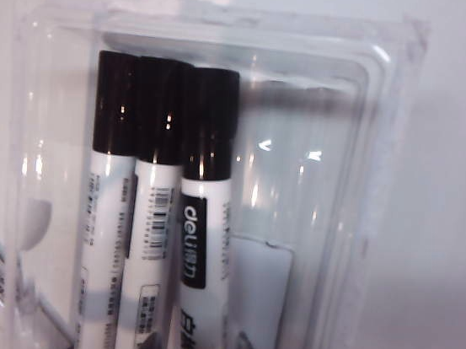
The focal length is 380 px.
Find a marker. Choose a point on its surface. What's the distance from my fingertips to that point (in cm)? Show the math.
Where the fingertips would meet: at (198, 332), depth ≈ 9.6 cm
Marker: at (211, 98), depth ≈ 10.3 cm
Ahead = object depth - fingertip depth = 10.3 - 9.6 = 0.7 cm
Right of the fingertips ≈ 0.3 cm
Down from the fingertips ≈ -6.0 cm
Distance = √(ahead² + right² + down²) = √(0.7² + 0.3² + (-6.0)²) = 6.0 cm
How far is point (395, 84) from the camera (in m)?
0.11
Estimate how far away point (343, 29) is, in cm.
10.8
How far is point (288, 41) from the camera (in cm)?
11.0
